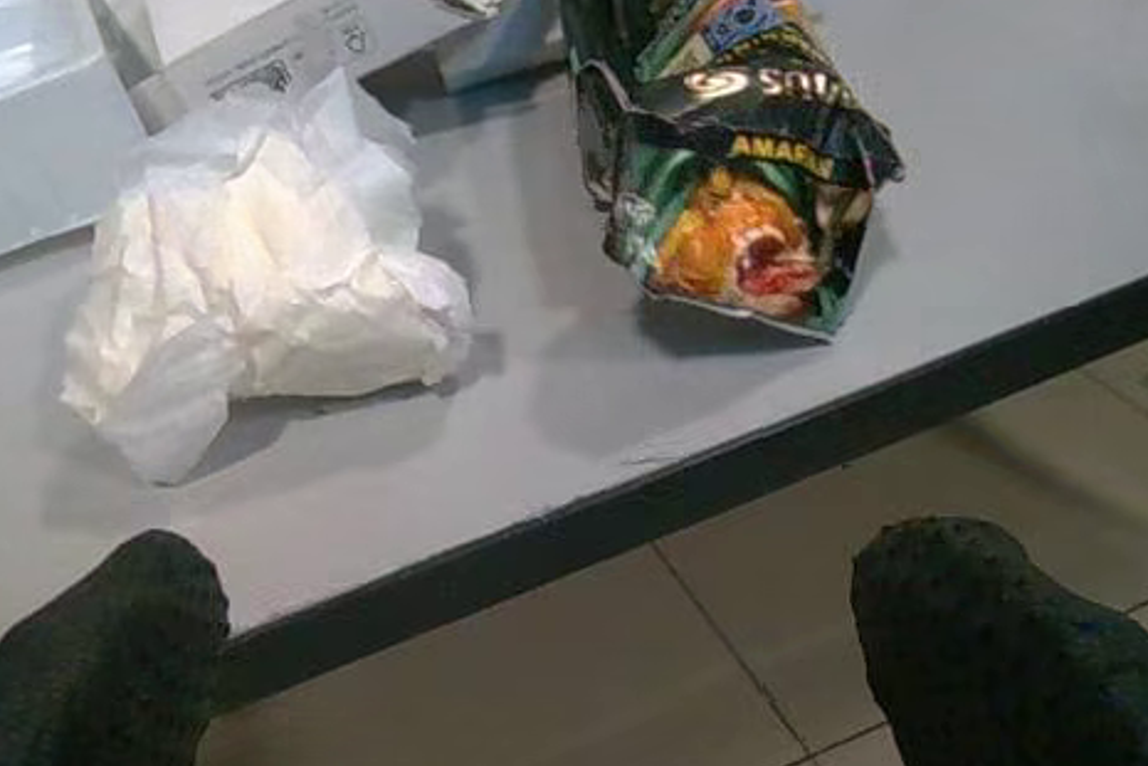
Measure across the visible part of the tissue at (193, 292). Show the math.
Real size ≈ 6.6 cm
Edges: (65, 342), (415, 207)
Size in the image = √((415 − 65)² + (342 − 207)²) = 375 px
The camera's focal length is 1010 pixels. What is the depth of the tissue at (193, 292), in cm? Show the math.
Distance = focal length × real size ÷ size in the image = 1010 × 6.6 ÷ 375 = 17.8 cm
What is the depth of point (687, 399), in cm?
17.6
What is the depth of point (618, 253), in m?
0.165
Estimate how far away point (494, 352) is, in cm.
18.9
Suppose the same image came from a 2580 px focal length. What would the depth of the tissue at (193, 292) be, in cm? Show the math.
Distance = focal length × real size ÷ size in the image = 2580 × 6.6 ÷ 375 = 45.4 cm
